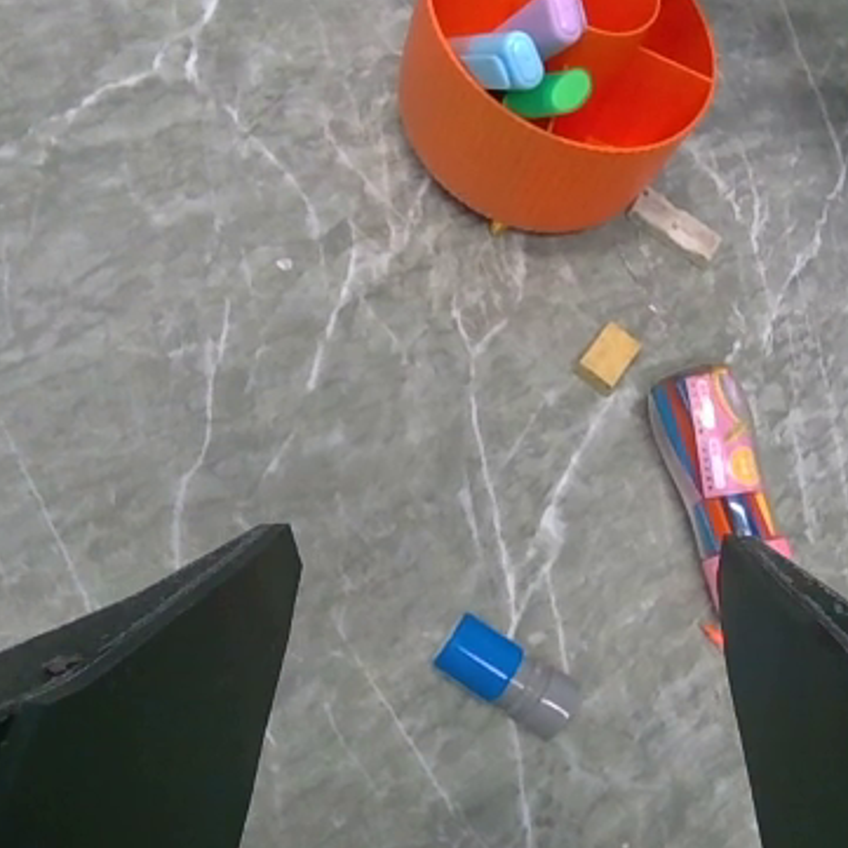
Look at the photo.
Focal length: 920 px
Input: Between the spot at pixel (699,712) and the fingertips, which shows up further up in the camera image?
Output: the fingertips
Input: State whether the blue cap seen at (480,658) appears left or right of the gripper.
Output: left
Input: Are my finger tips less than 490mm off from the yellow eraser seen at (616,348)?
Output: yes
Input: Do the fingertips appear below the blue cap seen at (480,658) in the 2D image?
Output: no
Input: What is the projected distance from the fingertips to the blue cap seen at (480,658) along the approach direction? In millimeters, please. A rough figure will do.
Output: 94mm
